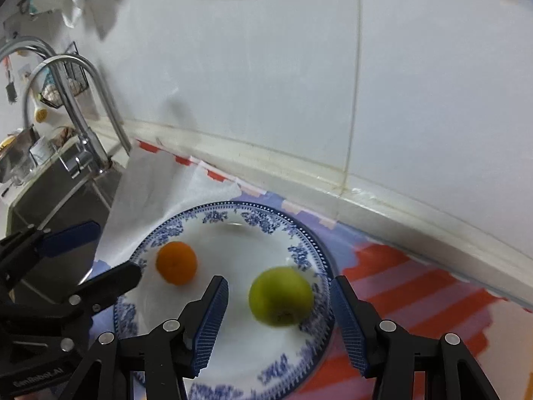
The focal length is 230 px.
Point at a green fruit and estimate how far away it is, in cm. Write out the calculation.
Position in the image: (280, 296)
Opposite edges: (248, 297), (314, 297)
Size in the image = 314 - 248 = 66 px
True size: about 4.9 cm
Depth = focal length * true size / size in the image = 230 * 4.9 / 66 = 17.1 cm
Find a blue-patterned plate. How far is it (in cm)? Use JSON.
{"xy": [238, 393], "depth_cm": 14.0}
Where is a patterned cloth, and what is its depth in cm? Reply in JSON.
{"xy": [408, 290], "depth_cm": 18.9}
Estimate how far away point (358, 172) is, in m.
0.203
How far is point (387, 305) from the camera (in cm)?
18.5
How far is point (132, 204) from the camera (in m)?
0.246
